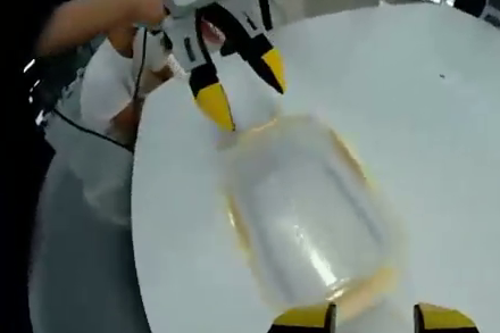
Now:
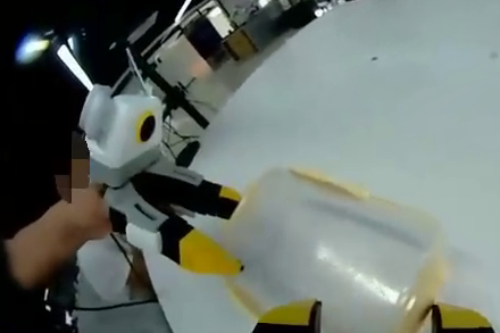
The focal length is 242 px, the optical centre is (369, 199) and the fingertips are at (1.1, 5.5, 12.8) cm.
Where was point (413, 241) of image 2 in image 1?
[376, 235]
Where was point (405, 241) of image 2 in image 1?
[370, 231]
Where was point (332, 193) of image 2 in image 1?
[347, 168]
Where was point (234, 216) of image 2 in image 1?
[254, 131]
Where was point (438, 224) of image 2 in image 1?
[405, 238]
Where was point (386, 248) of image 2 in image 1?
[354, 230]
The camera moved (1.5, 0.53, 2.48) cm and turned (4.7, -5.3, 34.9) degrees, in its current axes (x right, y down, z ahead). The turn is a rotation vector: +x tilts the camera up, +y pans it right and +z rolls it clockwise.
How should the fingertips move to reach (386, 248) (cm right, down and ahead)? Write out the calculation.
Match in image 1: (354, 230)
Lens distortion: too large to triangulate
Depth by eye ≈ 18.1 cm
Right of the camera = (x - centre x) · depth / focal length = (386 - 369) · 18.1 / 242 = 1.3 cm
Down from the camera = (y - centre y) · depth / focal length = (248 - 199) · 18.1 / 242 = 3.7 cm
Offset = (right, down, depth) - fingertips = (1.3, 3.7, 18.1) - (1.1, 5.5, 12.8) = (0.2, -1.8, 5.3) cm
Between the fingers? no
